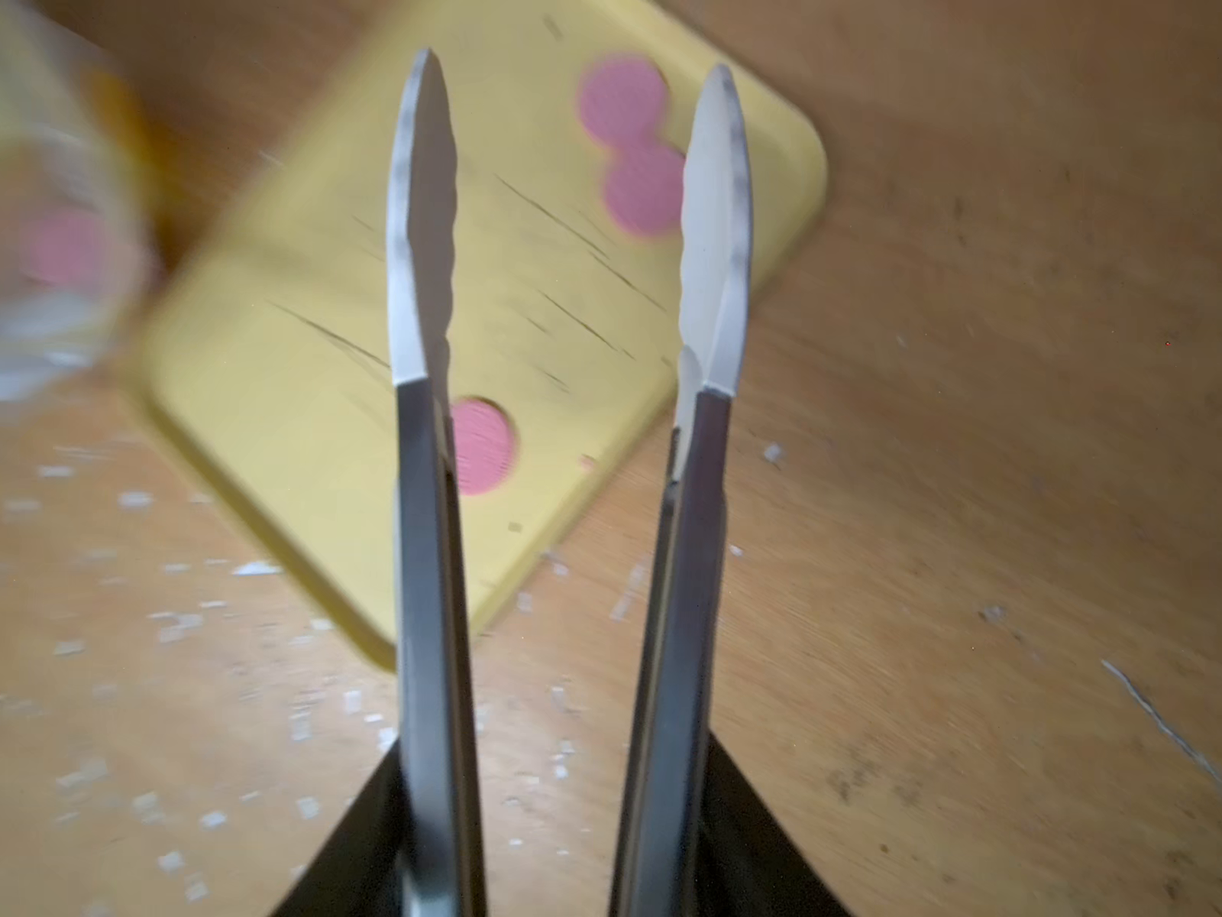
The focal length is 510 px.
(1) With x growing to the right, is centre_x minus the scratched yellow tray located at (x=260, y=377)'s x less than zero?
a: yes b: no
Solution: b: no
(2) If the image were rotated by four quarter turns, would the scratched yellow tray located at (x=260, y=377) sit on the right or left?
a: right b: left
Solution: b: left
